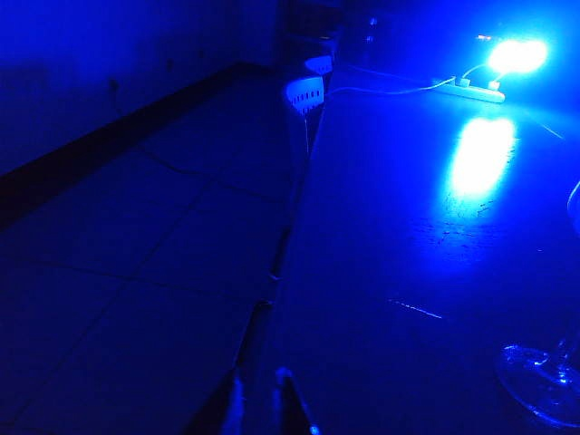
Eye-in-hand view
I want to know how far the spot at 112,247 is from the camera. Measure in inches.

65.3in

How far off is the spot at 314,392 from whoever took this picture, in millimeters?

283mm

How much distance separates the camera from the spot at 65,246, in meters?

1.635m

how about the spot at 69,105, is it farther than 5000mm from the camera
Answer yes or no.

No

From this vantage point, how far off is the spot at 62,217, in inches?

71.8in

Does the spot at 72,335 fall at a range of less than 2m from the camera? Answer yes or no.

Yes

